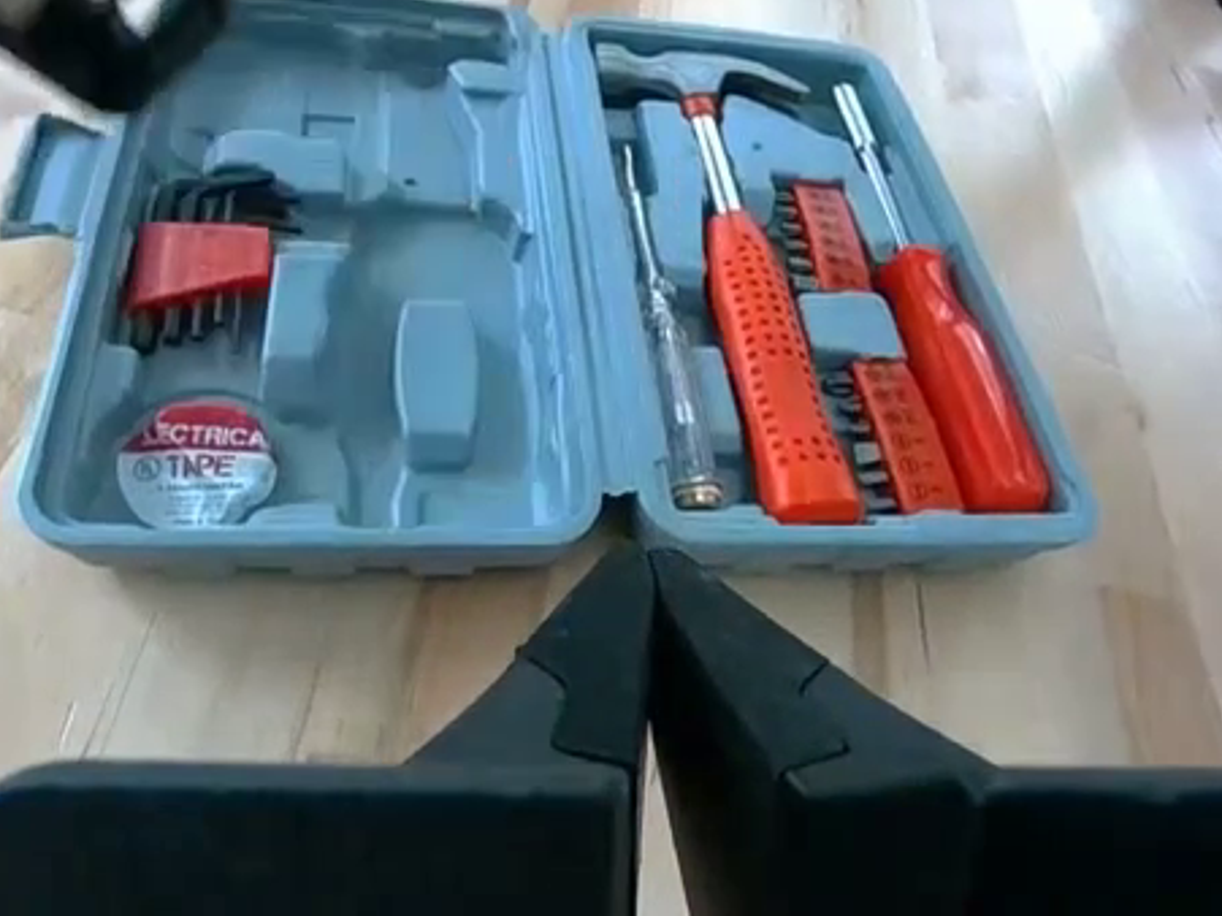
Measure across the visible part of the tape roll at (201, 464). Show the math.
Real size ≈ 3.4 cm
Opposite edges: (117, 463), (275, 463)
Size in the image = 275 - 117 = 158 px
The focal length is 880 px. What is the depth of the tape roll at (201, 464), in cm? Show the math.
Depth = focal length × real size / size in the image = 880 × 3.4 / 158 = 18.9 cm
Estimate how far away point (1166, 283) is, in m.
0.313
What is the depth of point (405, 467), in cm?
21.4
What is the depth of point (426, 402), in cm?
21.3
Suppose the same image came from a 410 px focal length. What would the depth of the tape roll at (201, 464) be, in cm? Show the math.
Depth = focal length × real size / size in the image = 410 × 3.4 / 158 = 8.8 cm
